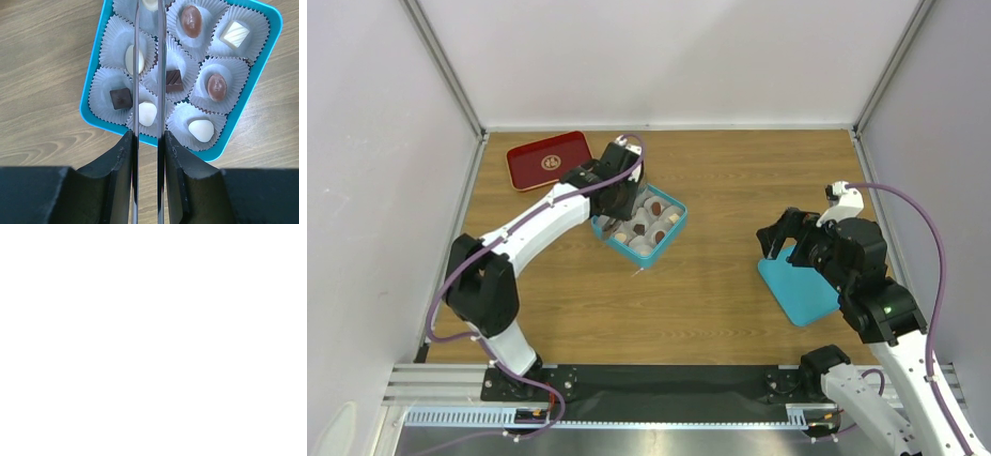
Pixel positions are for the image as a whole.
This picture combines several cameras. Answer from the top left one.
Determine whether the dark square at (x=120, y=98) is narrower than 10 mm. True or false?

false

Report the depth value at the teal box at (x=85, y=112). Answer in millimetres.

227 mm

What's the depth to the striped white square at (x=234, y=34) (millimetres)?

221 mm

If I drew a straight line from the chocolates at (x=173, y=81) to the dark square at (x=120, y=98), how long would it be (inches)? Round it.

3 in

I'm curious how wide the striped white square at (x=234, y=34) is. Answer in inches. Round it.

1 in

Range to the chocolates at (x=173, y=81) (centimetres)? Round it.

23 cm

